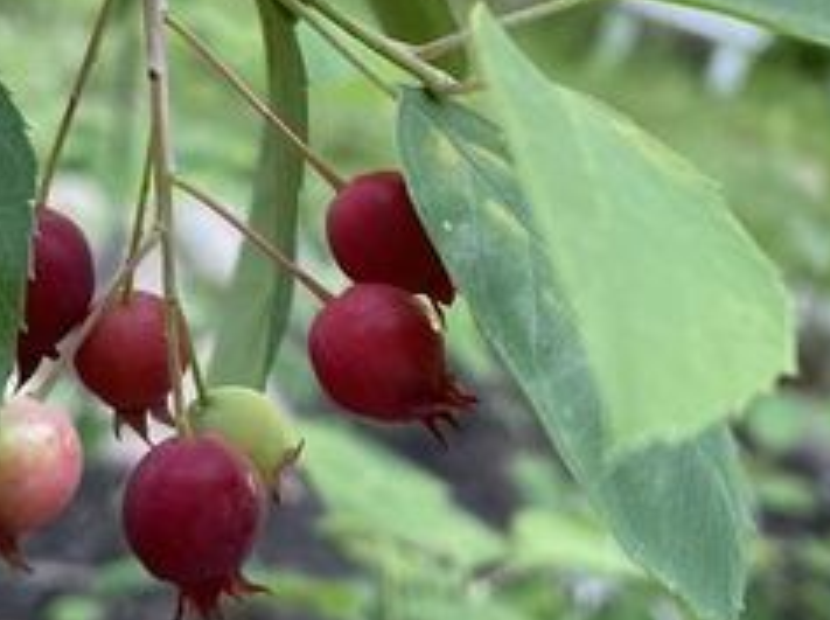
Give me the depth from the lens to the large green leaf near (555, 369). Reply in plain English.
The large green leaf near (555, 369) has a depth from the camera of 207 millimetres.

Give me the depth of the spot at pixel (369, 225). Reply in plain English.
The spot at pixel (369, 225) has a depth from the camera of 225 millimetres.

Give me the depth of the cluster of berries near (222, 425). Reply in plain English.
The cluster of berries near (222, 425) has a depth from the camera of 228 millimetres.

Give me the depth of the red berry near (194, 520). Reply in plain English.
The red berry near (194, 520) has a depth from the camera of 220 millimetres.

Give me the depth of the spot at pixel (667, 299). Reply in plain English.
The spot at pixel (667, 299) has a depth from the camera of 173 millimetres.

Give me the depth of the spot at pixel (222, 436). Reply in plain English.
The spot at pixel (222, 436) has a depth from the camera of 227 millimetres.

